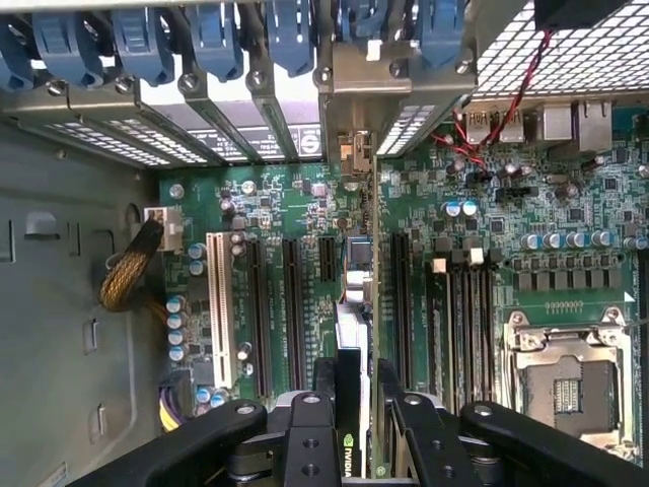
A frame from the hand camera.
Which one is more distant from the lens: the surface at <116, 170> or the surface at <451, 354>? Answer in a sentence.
The farther one is the surface at <451, 354>.
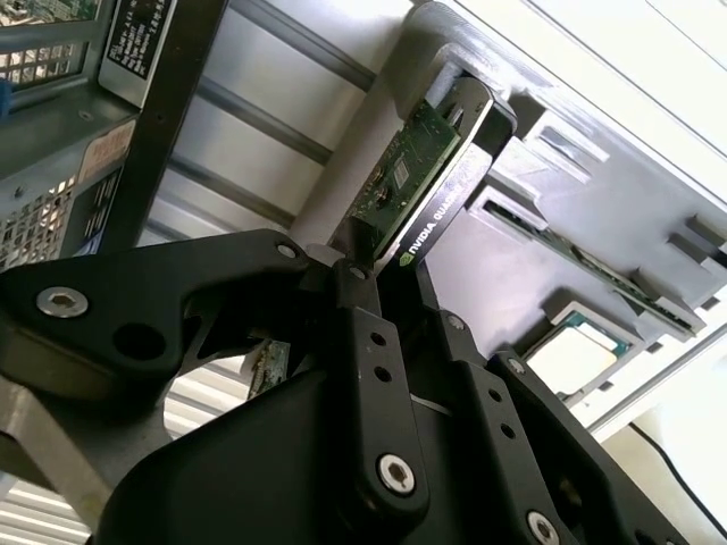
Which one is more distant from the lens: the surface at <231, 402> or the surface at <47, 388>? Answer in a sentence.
The farther one is the surface at <231, 402>.
